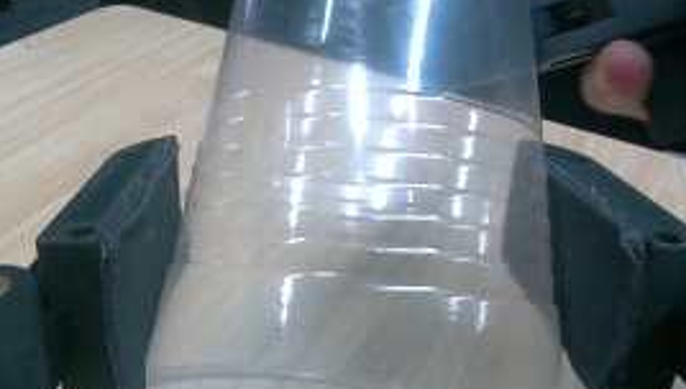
Q1. what depth is the spot at pixel [124, 321] at
In cm, please. Roughly is fine.
A1. 7

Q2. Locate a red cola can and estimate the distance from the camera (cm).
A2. not in the image

Q3. Looking at this photo, what's the depth of the spot at pixel [116, 31] in cm? Roughly is fine.
A3. 46

Q4. Give a pixel on the cup, and its distance along the optical axis in cm.
A4. [367, 198], 6 cm

